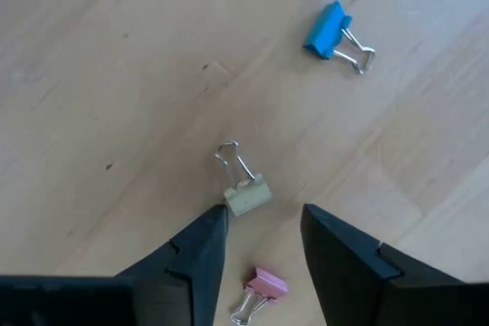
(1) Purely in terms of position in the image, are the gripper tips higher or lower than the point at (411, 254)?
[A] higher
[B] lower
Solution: A
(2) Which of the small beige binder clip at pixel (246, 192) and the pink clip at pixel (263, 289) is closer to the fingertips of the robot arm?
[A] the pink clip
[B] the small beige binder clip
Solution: B
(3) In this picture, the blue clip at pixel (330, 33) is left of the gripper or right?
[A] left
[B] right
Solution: B
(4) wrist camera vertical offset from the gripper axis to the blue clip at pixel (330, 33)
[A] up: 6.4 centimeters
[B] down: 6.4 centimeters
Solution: A
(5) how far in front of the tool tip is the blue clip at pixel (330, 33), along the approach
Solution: 0.9 centimeters
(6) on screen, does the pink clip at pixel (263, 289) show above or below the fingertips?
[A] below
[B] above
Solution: A
